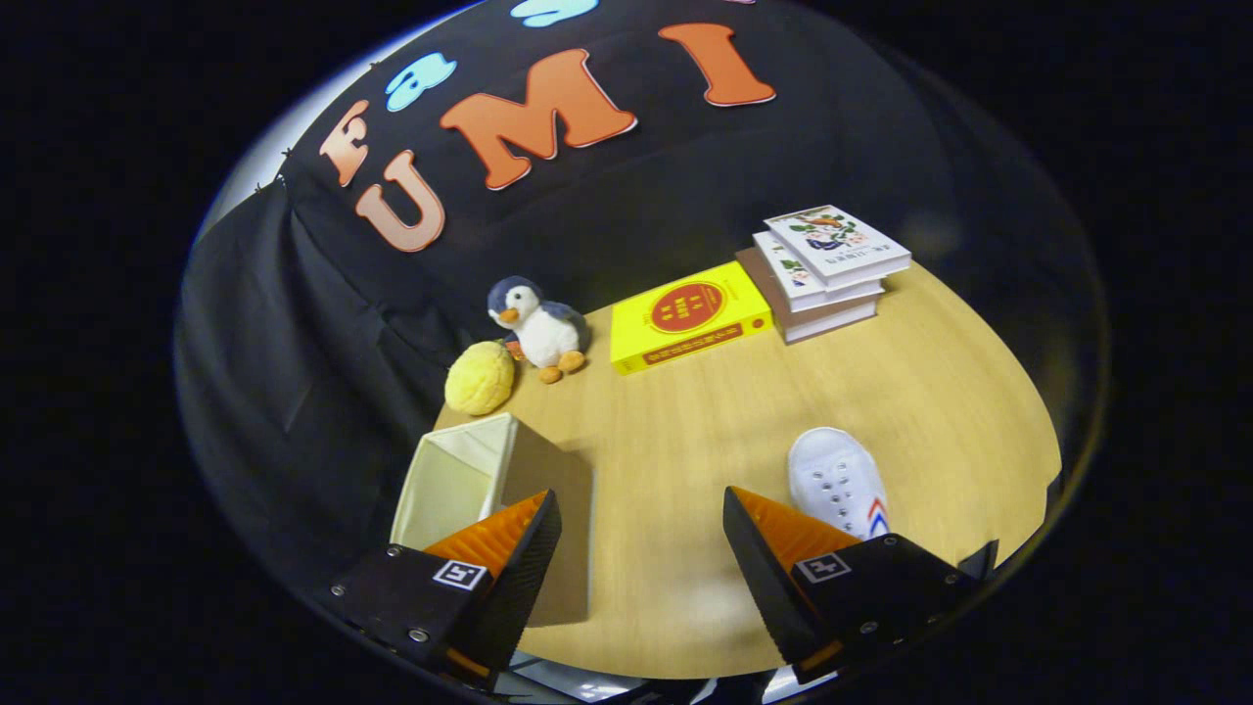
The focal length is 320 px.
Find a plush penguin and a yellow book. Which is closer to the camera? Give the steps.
Plush penguin: at (545, 324), depth ~ 55.1 cm
Yellow book: at (707, 309), depth ~ 49.9 cm
Depths: 49.9 < 55.1
Closer to the camera: yellow book
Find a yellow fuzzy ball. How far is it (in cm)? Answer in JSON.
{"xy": [476, 388], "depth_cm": 56.0}
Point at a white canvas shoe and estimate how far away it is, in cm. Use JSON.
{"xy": [833, 473], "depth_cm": 23.6}
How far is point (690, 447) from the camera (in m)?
0.379
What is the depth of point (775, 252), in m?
0.488
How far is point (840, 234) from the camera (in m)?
0.400
